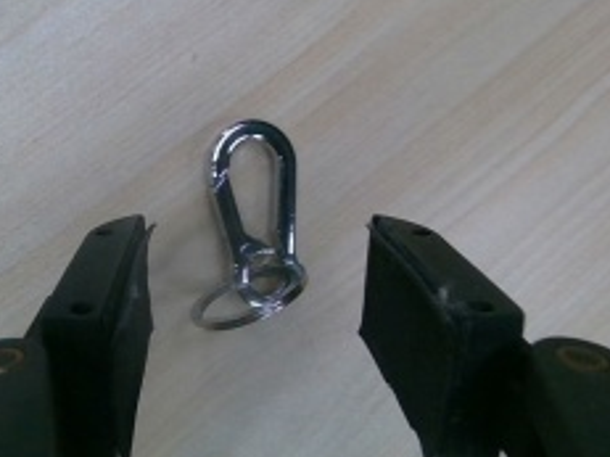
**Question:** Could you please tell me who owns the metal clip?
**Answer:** Sorry, the photo can't show that.

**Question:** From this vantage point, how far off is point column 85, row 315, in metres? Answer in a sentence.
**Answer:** I'd say 0.070 m.

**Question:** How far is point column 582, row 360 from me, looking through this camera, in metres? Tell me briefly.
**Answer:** Approximately 0.075 m.

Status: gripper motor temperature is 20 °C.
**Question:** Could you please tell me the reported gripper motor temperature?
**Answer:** It is 20 °C.

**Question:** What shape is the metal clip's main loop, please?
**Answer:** It is a long teardrop shape, rounded and wider at one end and narrower at the other.

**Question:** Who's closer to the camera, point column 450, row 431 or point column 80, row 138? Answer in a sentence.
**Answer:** Point column 450, row 431 is closest.

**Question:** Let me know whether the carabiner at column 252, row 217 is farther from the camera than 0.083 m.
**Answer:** yes

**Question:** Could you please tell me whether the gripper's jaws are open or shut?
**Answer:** They are open.

